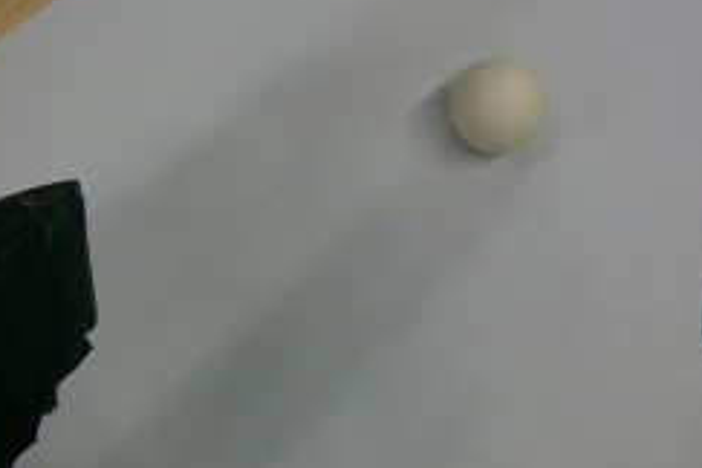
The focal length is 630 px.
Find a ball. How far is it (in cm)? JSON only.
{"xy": [498, 105], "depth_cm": 24.8}
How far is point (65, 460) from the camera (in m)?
0.23
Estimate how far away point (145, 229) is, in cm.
26.5
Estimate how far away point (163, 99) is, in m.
0.29
